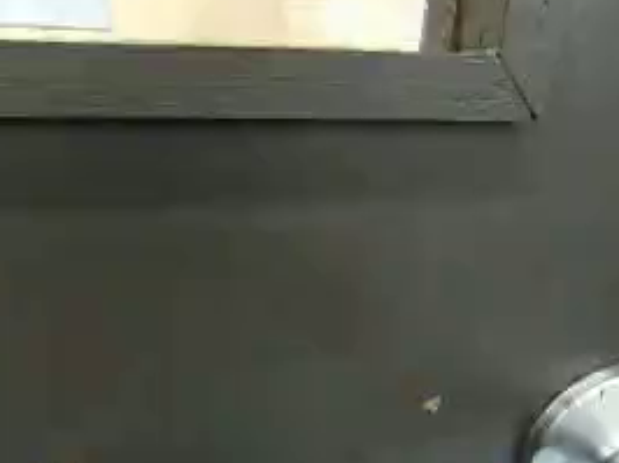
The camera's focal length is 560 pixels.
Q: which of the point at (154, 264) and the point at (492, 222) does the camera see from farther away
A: point at (492, 222)
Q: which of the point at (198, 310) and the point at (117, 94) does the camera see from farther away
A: point at (198, 310)
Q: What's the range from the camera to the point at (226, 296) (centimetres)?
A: 19.9
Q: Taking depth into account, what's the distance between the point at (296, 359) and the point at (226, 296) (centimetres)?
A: 3.8
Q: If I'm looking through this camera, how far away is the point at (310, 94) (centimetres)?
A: 18.4
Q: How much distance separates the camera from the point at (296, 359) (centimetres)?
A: 21.1
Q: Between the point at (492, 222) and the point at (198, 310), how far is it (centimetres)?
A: 11.4
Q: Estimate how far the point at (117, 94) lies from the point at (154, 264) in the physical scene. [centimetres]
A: 5.4
